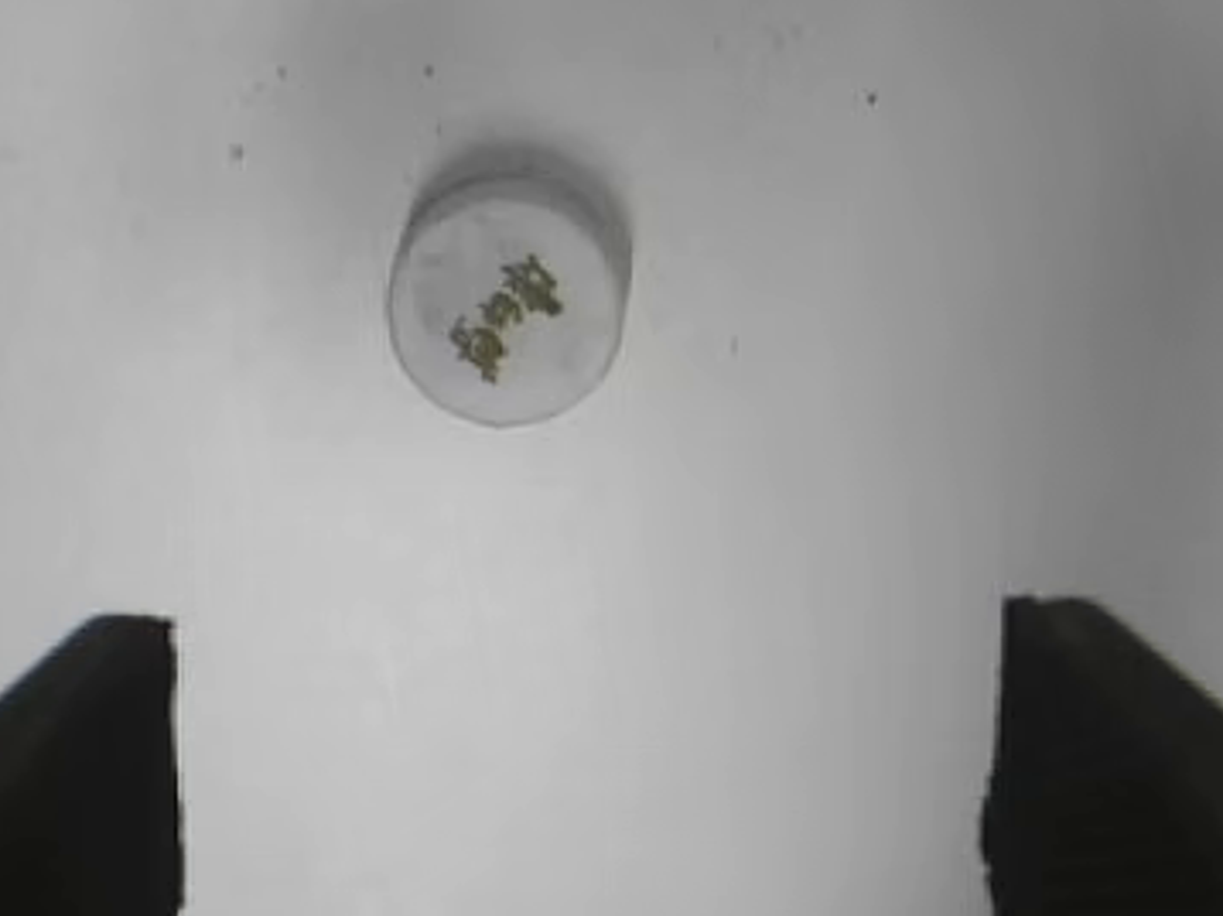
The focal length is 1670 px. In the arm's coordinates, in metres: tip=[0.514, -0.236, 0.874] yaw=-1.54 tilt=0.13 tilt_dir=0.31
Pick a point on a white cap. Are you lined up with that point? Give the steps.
White cap: at (510, 275)
Where the gripper would land: (608, 382)
Gap right in the image ≈ -0.012 m
Gap up in the image ≈ 0.013 m
Image right, in the arm's axes = (cos(yaw), sin(yaw)) = (cos(-1.54), sin(-1.54)) = (0.031, -1.000)
Image up, in the arm's axes = (-sin(yaw), cos(yaw)) = (1.000, 0.031)
Move = gap right × image right + gap up × image up = -0.012 × (0.031, -1.000) + 0.013 × (1.000, 0.031) = (0.013, 0.012) m
Target = tip + move = (0.514, -0.236) + (0.013, 0.012) = (0.527, -0.224) m
Length of the move = √(0.013² + 0.012²) = 0.018 m
Lined up (within 0.02 m)? 0.018 < 0.02, so yes
